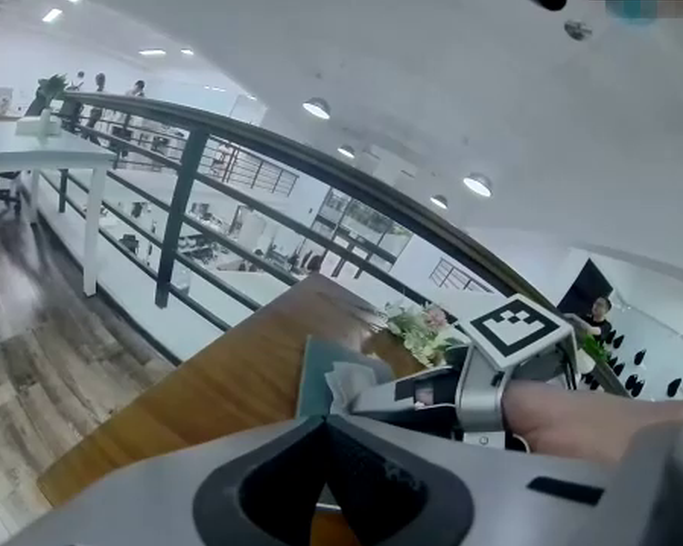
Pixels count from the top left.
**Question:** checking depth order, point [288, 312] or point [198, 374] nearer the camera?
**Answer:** Point [198, 374] is in front.

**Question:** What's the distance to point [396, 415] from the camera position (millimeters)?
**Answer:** 164 millimetres.

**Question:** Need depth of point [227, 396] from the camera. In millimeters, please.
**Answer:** Maybe 174 millimetres.

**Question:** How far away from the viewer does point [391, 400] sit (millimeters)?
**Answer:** Depth: 172 millimetres.

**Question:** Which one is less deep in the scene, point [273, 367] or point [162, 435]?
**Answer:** Closer: point [162, 435]

